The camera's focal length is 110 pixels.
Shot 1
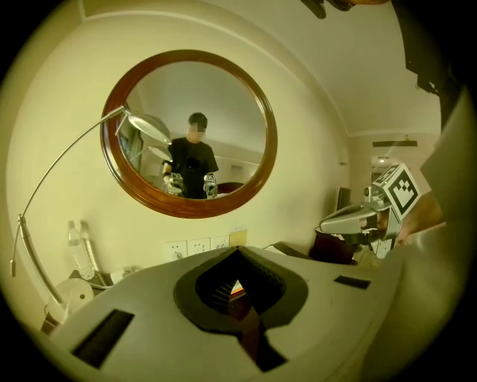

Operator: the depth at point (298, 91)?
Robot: Point (298, 91) lies at roughly 77.6 cm from the camera.
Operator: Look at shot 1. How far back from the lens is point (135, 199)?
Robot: Measured from the camera, point (135, 199) is 28.5 cm away.
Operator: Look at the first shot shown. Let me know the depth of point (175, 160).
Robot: The estimated depth of point (175, 160) from the camera is 36.2 cm.
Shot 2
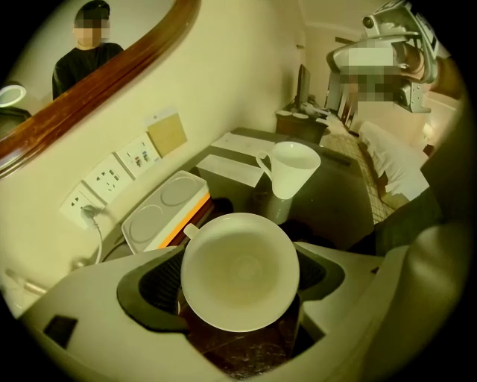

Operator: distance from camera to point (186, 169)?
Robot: The camera sees point (186, 169) at a depth of 32.5 cm.
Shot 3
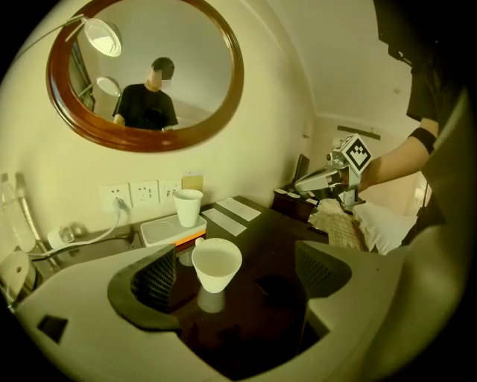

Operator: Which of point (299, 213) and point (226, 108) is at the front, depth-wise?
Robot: Looking at point (299, 213) and point (226, 108), what sits nearer the lens is point (226, 108).
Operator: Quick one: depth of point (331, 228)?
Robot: Point (331, 228) appears at a camera distance of 170.0 cm.
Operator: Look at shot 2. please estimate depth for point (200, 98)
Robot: The depth of point (200, 98) is 29.9 cm.
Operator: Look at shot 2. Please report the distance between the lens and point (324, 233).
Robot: Point (324, 233) has a depth from the camera of 17.2 cm.
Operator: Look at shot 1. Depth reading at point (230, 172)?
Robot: The camera sees point (230, 172) at a depth of 47.3 cm.
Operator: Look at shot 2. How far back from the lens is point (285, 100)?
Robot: Along the camera's viewing axis, point (285, 100) is 107.1 cm out.
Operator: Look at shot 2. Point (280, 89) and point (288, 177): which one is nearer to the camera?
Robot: Checking point (280, 89) against point (288, 177), the one with less depth is point (288, 177).
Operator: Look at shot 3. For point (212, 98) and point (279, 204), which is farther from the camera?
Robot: Checking point (212, 98) against point (279, 204), the farther from the camera turns out to be point (279, 204).
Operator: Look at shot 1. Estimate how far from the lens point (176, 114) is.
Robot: Relative to the camera, point (176, 114) sits at a depth of 34.6 cm.
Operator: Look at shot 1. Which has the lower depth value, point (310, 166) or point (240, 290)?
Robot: Between point (240, 290) and point (310, 166), the nearer to the camera turns out to be point (240, 290).
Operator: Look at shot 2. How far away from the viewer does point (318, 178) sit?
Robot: In camera coordinates, point (318, 178) has a depth of 26.1 cm.
